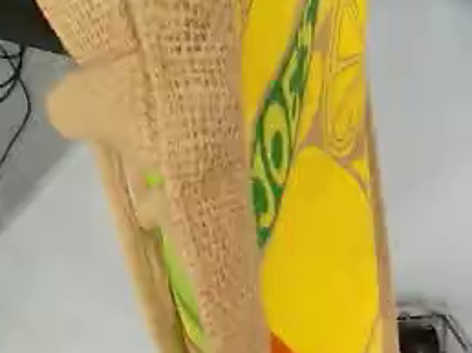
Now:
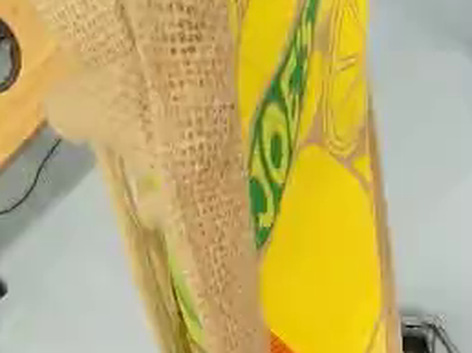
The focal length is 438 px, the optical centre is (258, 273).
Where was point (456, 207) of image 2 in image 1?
[456, 179]
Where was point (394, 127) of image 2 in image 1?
[377, 94]
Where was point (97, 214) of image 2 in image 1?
[61, 225]
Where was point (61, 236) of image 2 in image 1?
[25, 253]
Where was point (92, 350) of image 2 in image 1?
out of view
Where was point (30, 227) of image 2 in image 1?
out of view
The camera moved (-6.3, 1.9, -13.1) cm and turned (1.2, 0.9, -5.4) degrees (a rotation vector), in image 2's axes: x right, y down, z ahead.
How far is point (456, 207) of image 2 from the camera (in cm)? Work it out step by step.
Match in image 1: (456, 179)
Lens distortion: small
Without the rotation = (456, 179) rotated by (-1.2, -0.9, 5.4) degrees = (454, 208)
Parallax in x = 454 - 456 = -2 px, too small to triangulate
Depth by eye ≈ 122.0 cm
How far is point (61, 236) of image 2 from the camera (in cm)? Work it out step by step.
Match in image 1: (25, 253)
Lens distortion: small
Without the rotation = (25, 253) rotated by (-1.2, -0.9, 5.4) degrees = (19, 240)
Parallax in x = 19 - 61 = -42 px
Pixels from centre = 19 - 258 = -239 px
Depth = (focal length · move right - pixels from centre · move ahead) / parallax = (438 · (-6.3) - (-239) · (-13.1)) / (-42) = (-2759.4 - 3130.9) / (-42) = -5890.3 / (-42) = 140.2 cm
